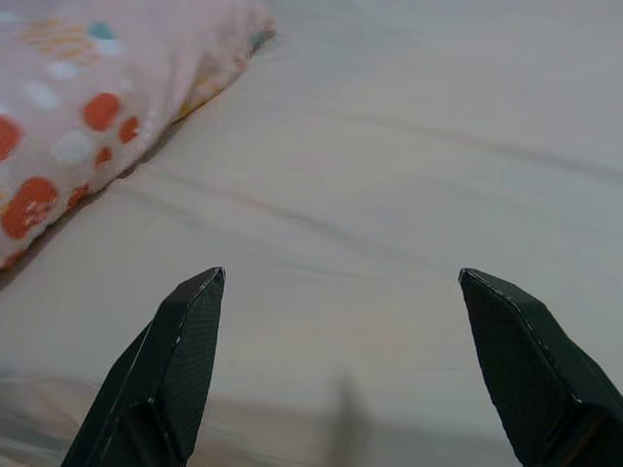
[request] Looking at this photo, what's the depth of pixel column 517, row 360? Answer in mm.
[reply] 81 millimeters.
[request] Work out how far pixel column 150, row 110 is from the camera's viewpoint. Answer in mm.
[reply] 377 millimeters.
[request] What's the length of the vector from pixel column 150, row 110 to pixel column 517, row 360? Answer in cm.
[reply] 38.1 centimeters.
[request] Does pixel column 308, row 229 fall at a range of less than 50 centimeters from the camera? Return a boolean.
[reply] True
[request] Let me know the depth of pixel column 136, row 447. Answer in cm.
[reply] 6.6 centimeters.
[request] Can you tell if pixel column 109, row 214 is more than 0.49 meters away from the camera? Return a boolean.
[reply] False
